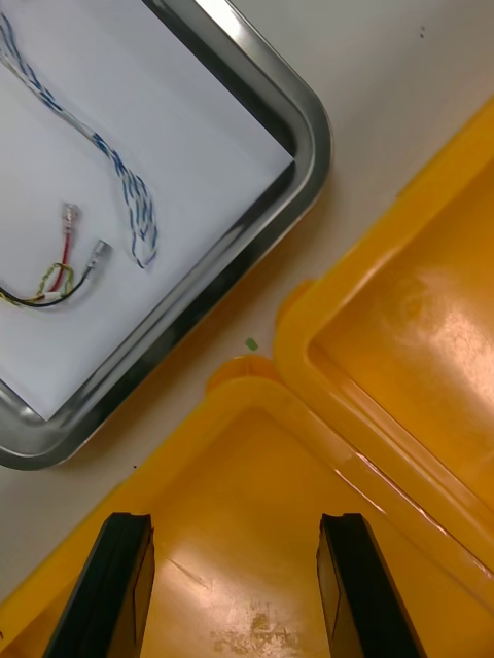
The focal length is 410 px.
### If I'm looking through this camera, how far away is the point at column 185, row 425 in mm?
The camera is 184 mm from the point at column 185, row 425.

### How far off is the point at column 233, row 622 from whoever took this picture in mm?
Approximately 284 mm.

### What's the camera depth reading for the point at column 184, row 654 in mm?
Depth: 289 mm.

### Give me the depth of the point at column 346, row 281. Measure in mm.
Estimated at 172 mm.

